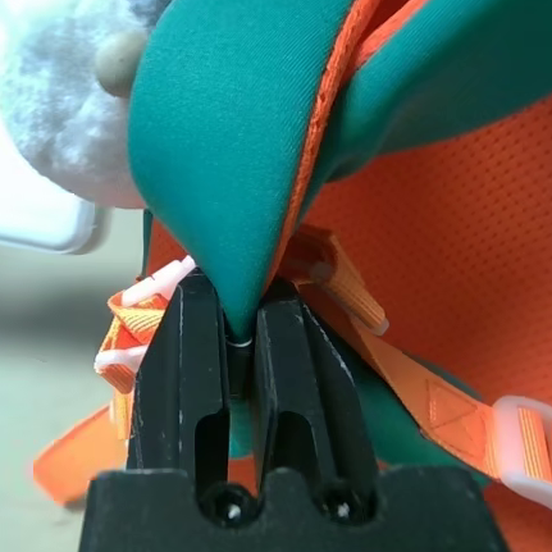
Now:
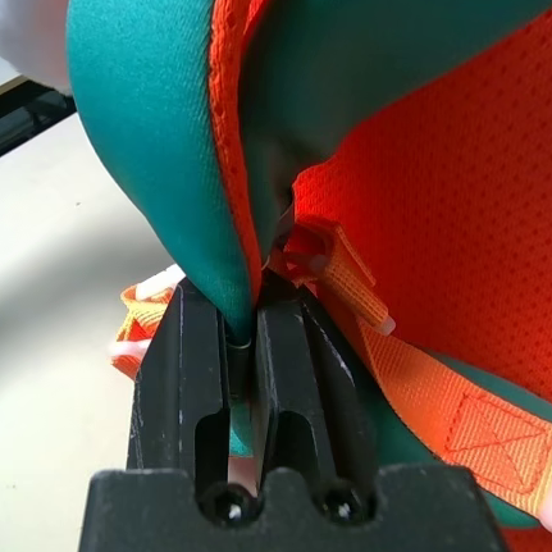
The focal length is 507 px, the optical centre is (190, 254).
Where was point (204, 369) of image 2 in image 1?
on the gripper
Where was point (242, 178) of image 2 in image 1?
moved
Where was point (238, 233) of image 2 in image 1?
moved
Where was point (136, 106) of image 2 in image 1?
moved
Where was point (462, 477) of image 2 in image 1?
on the gripper
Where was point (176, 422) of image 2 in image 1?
on the gripper
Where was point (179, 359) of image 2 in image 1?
on the gripper
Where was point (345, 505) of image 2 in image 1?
on the gripper
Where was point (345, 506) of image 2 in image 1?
on the gripper
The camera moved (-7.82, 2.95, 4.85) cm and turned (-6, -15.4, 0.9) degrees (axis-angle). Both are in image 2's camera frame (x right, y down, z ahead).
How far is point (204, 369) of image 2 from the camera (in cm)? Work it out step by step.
Match in image 1: it moves with the camera, so can't triangulate
Estimated depth ≈ 8.6 cm
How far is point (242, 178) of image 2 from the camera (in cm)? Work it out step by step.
Match in image 1: it moved, so can't triangulate
Estimated depth ≈ 8.7 cm
